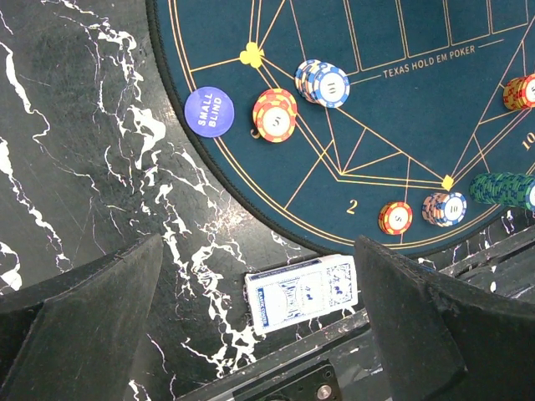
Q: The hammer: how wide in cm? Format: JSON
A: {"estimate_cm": null}
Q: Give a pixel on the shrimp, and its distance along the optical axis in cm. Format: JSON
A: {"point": null, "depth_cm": null}
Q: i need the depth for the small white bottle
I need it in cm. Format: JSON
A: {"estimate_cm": null}
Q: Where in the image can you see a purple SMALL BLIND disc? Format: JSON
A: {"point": [209, 111]}
